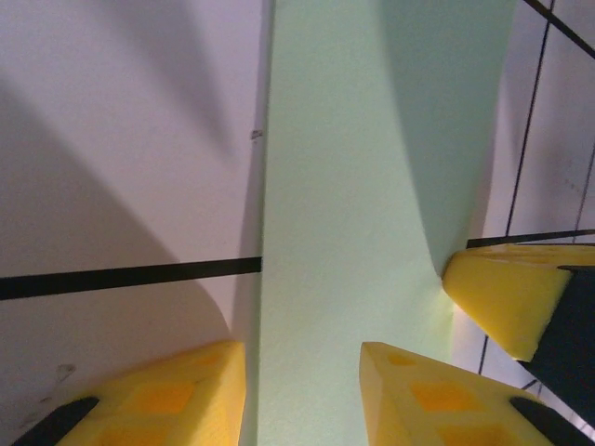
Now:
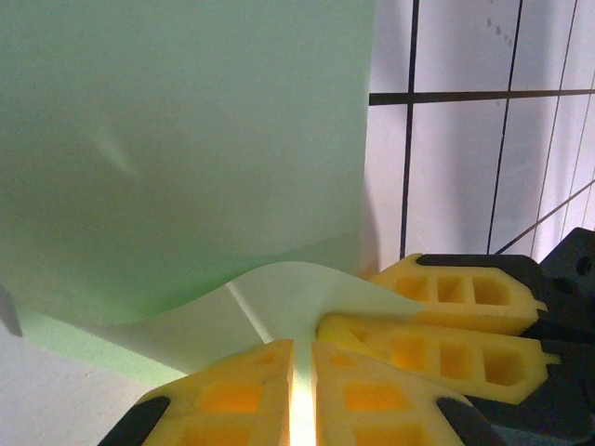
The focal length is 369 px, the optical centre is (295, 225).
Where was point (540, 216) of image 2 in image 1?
hidden
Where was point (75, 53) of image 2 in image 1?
[341, 223]
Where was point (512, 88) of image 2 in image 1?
[579, 228]
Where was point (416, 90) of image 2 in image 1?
[510, 234]
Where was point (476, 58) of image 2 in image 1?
[554, 207]
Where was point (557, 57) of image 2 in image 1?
out of view
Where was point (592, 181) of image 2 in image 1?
out of view
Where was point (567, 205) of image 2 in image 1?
out of view
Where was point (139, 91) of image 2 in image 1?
[362, 243]
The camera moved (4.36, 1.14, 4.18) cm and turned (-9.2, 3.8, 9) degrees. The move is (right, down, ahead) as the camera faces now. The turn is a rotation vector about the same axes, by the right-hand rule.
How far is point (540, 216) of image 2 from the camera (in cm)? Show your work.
Match in image 1: hidden, so can't triangulate
Depth ≈ 30.0 cm
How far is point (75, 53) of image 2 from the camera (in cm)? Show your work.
Match in image 1: (341, 223)
Lens distortion: small
With the camera's turn undone = (341, 223) rotated by (9.2, -3.8, -9) degrees = (311, 158)
Parallax in x = 311 - 75 = 236 px
Pixels from centre = 311 - 295 = 16 px
Depth = (focal length * move right - pixels from centre * move ahead) / parallax = (369 * 4.36 - 16 * 4.18) / 236 = (1608.84 - 66.88) / 236 = 1541.96 / 236 = 6.5 cm
